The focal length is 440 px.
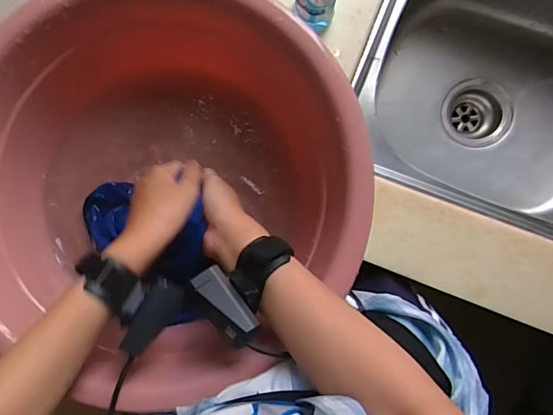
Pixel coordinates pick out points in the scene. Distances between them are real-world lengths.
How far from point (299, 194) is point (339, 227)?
9.9 cm

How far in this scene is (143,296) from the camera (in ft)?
1.224

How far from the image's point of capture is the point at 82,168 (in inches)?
20.66

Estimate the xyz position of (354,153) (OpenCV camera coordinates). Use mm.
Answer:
(67, -48, 400)

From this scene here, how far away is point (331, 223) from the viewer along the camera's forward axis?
42.9cm

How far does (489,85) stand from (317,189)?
0.526 metres

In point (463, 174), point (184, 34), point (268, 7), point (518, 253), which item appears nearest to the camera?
point (268, 7)

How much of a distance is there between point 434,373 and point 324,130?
236 mm

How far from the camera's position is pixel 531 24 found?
796mm

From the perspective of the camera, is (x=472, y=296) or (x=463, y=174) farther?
(x=463, y=174)

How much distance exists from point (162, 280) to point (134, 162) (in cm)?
21.2

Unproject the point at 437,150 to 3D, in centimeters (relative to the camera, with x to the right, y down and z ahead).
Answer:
(27.4, -9.8, 79.8)

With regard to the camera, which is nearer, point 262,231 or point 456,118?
point 262,231

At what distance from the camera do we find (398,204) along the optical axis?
1.855 feet

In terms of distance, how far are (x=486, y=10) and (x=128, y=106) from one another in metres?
0.612

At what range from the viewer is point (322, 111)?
42.1 centimetres

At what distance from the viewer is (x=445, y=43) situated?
79.2 centimetres

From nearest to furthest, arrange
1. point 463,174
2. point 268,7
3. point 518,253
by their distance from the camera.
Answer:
point 268,7, point 518,253, point 463,174

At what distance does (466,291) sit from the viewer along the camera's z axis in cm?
57.1

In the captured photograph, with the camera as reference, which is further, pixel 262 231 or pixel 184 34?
pixel 184 34

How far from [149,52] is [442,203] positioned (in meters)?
0.397

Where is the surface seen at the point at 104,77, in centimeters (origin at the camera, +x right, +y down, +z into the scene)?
(-20.5, -15.5, 50.6)

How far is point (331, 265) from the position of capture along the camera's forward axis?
0.401 metres
